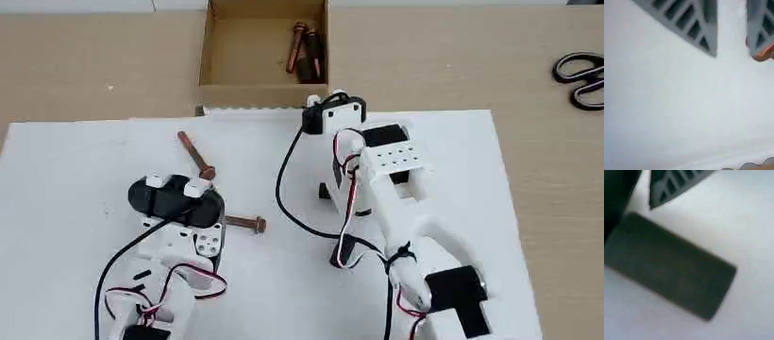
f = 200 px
what is distance of the spot at (686,137) to the camera
Give it in m. Roughly is fine.

0.21 m.

what is distance of the spot at (636,135) to the camera
Give it in m. Roughly is fine.

0.20 m.

what is distance of the spot at (664,159) to the camera
Give it in m. Roughly is fine.

0.20 m.

